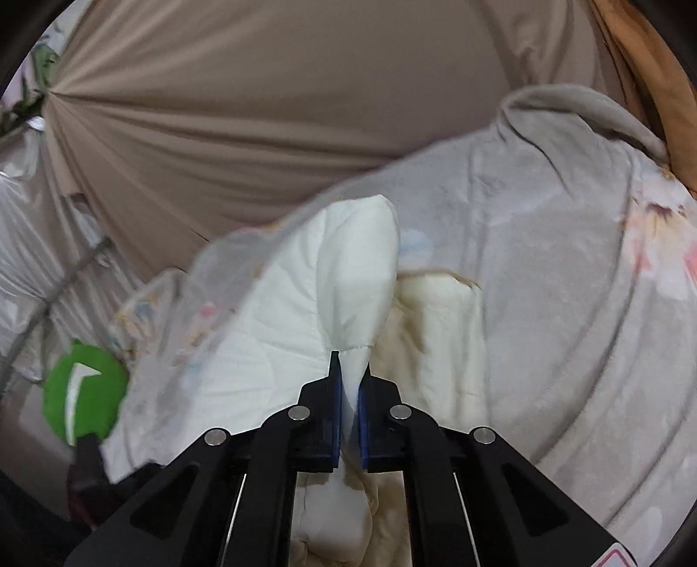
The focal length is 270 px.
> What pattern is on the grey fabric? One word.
Floral
> What's the z-distance of the beige curtain at (261, 109) from the camera? Report lengths in cm.
Roughly 46.0 cm.
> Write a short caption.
A black two-fingered gripper pinches a white cloth above rumpled fabric.
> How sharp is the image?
Somewhat soft and blurry
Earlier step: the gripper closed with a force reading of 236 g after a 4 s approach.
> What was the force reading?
The force reading was 236 g.
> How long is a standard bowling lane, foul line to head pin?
60 feet, about 18 metres
> does the blanket at (566, 261) sit further than 10 cm away from the lens
Yes
> What's the extra depth of the spot at (491, 325) beyond the spot at (539, 382)? Report lengths in cm.
6.4 cm farther.
